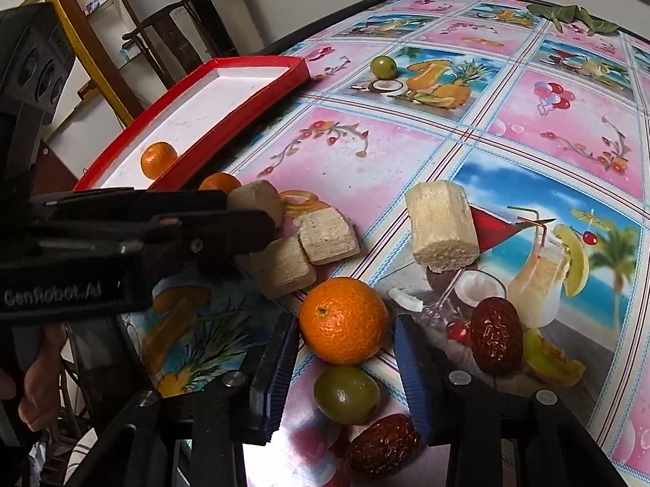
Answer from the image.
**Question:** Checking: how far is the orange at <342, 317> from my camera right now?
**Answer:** The depth is 10.7 cm.

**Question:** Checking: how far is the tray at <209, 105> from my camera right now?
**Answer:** The depth is 31.1 cm.

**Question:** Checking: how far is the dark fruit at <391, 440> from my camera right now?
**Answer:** The depth is 9.0 cm.

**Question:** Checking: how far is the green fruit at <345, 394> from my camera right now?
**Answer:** The depth is 10.2 cm.

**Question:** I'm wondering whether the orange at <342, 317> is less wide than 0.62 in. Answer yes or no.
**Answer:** no

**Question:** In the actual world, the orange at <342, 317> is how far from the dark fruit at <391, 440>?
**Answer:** Just about 5.0 cm.

